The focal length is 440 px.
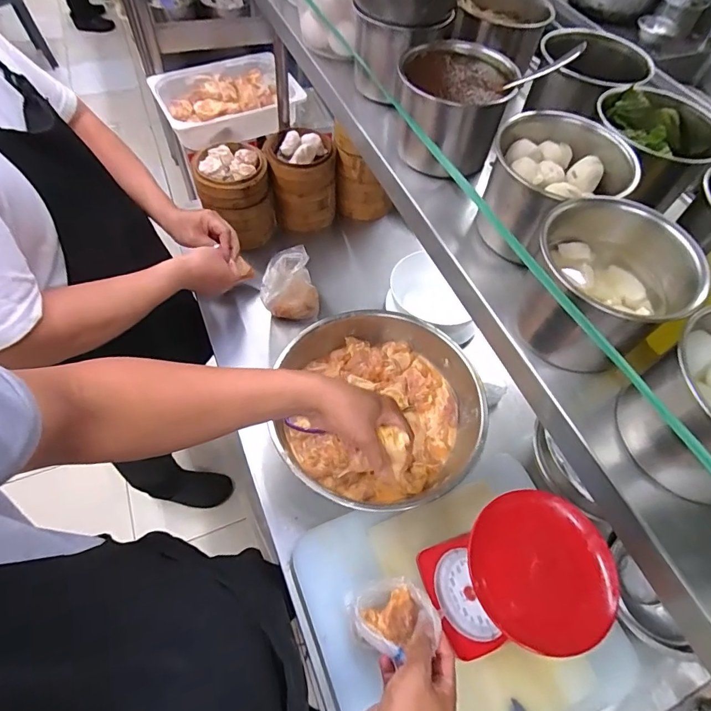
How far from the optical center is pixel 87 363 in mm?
419

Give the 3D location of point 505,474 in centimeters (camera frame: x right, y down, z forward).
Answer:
(24.8, 19.7, 73.0)

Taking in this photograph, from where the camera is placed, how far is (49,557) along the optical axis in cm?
28.0

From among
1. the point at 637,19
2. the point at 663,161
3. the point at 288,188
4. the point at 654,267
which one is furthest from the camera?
the point at 637,19

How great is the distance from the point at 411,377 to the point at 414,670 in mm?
417

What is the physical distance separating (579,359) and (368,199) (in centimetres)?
77.5

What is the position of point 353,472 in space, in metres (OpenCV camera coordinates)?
(-0.004, 0.178, 0.672)

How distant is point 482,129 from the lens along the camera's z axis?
455mm

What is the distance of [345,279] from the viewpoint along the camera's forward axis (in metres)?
1.045

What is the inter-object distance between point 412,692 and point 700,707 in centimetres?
46.5

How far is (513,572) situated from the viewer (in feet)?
1.651

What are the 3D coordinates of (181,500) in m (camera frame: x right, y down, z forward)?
(-0.592, 0.494, 1.510)

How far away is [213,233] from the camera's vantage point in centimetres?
82.6

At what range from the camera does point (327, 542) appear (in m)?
0.654

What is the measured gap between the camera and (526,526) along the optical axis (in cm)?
51.8

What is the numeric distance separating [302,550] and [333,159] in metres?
0.752

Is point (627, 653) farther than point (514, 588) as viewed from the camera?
Yes

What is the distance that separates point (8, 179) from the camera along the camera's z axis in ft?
1.753

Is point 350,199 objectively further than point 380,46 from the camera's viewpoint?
Yes

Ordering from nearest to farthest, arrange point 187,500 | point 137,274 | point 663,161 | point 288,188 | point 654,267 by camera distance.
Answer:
point 654,267
point 663,161
point 137,274
point 288,188
point 187,500

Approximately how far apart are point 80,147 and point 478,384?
0.704 meters

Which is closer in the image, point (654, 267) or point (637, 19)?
point (654, 267)

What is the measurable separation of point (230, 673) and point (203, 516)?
50.83 inches
